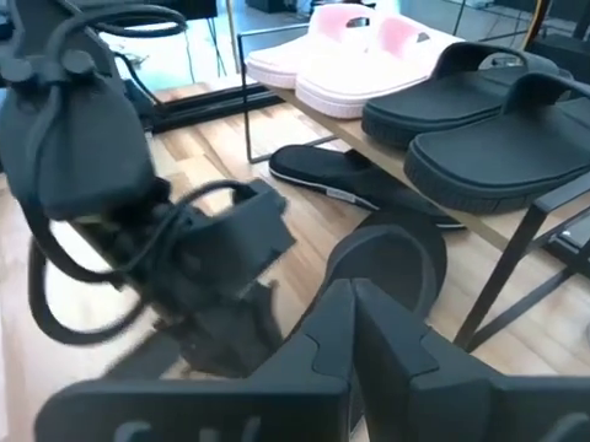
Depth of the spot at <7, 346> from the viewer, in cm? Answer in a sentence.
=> It's about 36.5 cm away.
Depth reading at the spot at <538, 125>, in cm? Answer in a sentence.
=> The depth is 30.6 cm.
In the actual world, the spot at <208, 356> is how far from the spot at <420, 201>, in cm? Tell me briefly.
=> Somewhere around 32.1 cm.
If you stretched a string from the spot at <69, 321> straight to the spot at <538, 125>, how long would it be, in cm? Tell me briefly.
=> Roughly 44.7 cm in a straight line.
